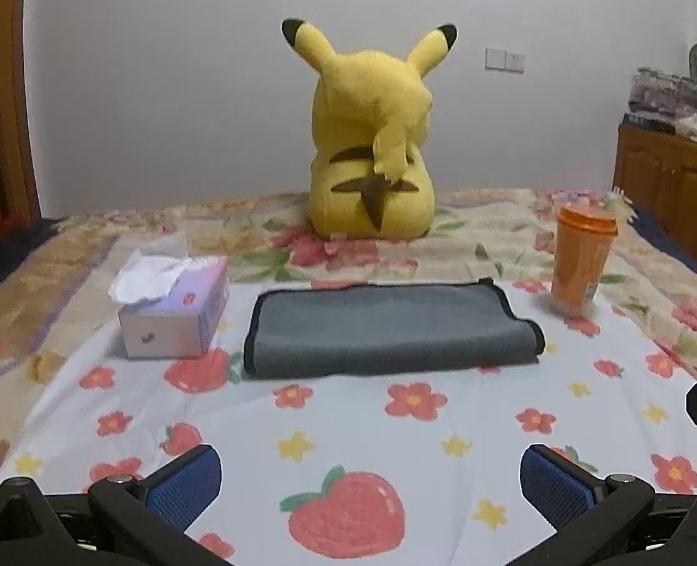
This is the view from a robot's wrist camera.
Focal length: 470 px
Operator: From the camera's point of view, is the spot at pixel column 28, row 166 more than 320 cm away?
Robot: Nope.
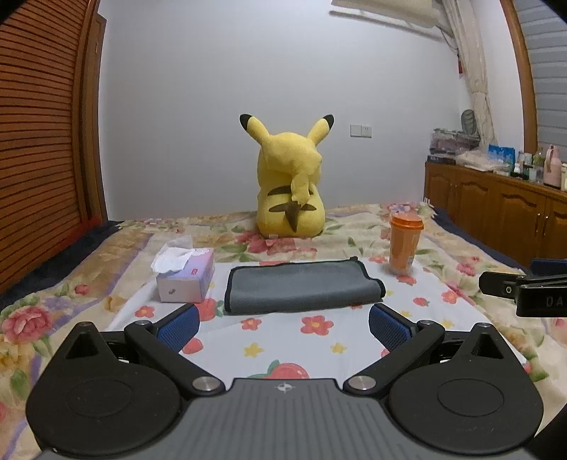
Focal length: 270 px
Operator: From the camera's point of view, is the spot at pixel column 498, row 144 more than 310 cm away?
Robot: Nope.
